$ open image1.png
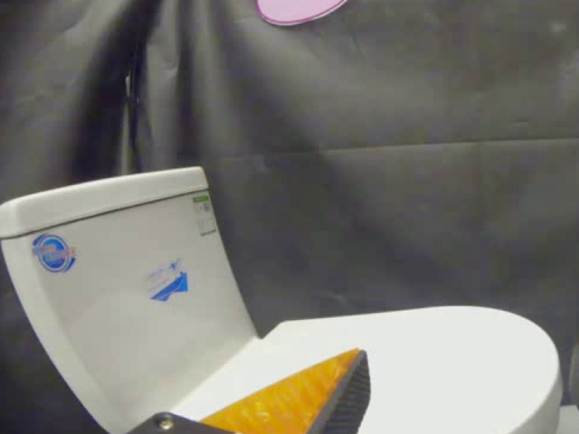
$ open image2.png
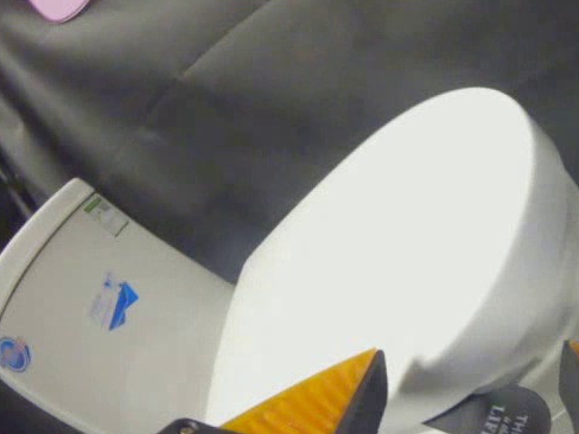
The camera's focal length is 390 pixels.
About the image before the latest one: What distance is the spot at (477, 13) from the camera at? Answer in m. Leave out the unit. 0.617
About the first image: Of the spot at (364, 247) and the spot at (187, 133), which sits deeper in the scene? spot at (187, 133)
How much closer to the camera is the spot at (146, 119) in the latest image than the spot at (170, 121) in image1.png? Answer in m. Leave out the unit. 0.146
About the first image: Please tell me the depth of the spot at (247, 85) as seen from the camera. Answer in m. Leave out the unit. 0.904
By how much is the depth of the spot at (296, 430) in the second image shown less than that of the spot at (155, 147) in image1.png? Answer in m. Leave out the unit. 0.822
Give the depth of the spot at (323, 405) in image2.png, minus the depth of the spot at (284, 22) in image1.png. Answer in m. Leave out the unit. -0.730
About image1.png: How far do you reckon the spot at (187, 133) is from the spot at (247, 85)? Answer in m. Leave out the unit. 0.202
